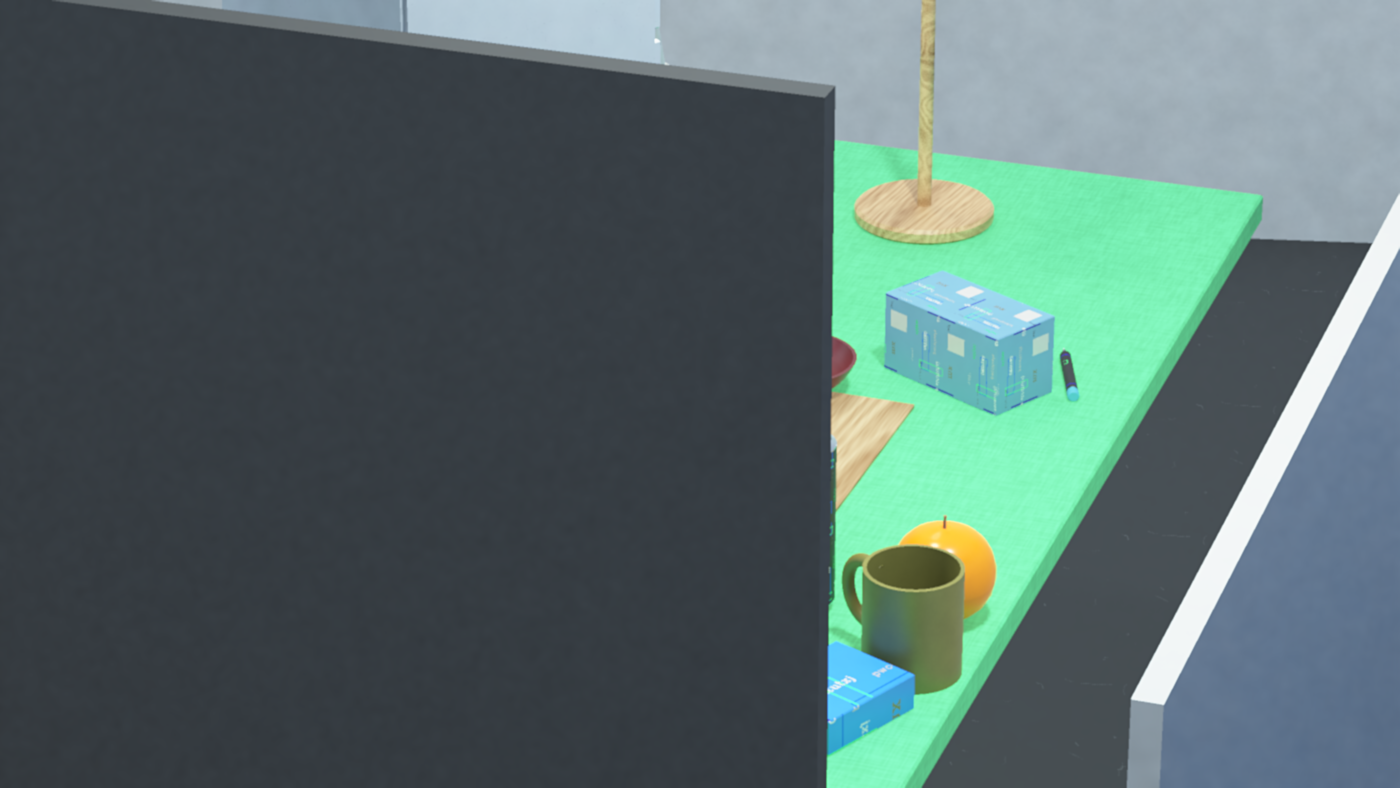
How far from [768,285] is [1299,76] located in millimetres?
3083

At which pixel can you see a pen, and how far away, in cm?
[1069,376], 339.3 cm

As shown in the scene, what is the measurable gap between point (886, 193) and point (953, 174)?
103 mm

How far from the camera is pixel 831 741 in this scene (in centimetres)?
285.4

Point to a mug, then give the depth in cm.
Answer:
(911, 611), 290.8 cm

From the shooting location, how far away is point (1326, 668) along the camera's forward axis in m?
3.069

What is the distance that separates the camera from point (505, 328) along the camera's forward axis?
2.517m

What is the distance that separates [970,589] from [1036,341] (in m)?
0.407

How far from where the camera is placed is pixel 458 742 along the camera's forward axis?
265.6 centimetres

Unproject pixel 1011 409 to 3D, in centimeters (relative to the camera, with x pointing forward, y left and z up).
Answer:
(335.8, -25.2, -1.3)

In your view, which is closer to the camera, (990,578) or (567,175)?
(567,175)

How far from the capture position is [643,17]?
288.3 centimetres

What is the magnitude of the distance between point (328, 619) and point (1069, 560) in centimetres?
213.8

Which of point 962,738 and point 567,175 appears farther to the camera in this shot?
point 962,738

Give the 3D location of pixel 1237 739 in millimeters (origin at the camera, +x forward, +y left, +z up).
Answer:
(2751, -356, -229)

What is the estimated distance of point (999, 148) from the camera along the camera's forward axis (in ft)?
18.045

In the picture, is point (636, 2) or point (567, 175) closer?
point (567, 175)

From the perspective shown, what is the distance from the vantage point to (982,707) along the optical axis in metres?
4.384

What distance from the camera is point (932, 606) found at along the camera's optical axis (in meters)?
2.908
